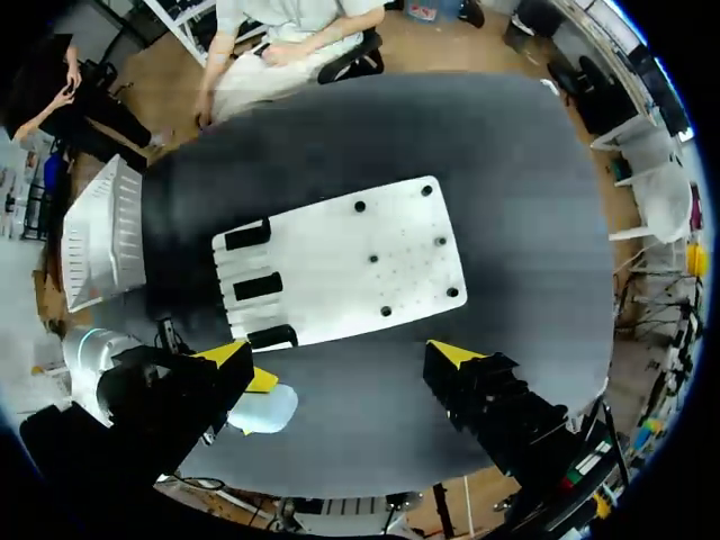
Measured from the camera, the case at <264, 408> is 0.133 m away.
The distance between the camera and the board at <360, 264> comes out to 0.267 m.
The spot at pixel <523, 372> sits 0.252 m from the camera.
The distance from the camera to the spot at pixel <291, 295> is 0.273 m.
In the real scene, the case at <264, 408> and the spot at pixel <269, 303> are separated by 0.155 m, point to point.
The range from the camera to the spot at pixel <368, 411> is 0.270 m.
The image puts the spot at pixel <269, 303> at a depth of 0.275 m.
